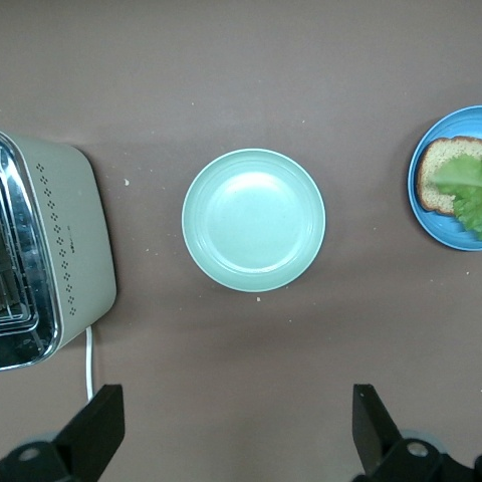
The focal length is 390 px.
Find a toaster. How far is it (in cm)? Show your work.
Position in the image: (21, 200)
Endpoints: (28, 138), (28, 366)
Size in pixels = 366 - 138 = 228 px
Physical size ~ 23.8 cm
Distance = focal length * physical size / size in pixels = 390 * 23.8 / 228 = 40.7 cm
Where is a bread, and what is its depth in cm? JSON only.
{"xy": [445, 148], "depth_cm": 52.9}
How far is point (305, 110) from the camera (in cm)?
54.1
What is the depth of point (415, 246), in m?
0.57
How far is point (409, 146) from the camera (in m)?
0.55
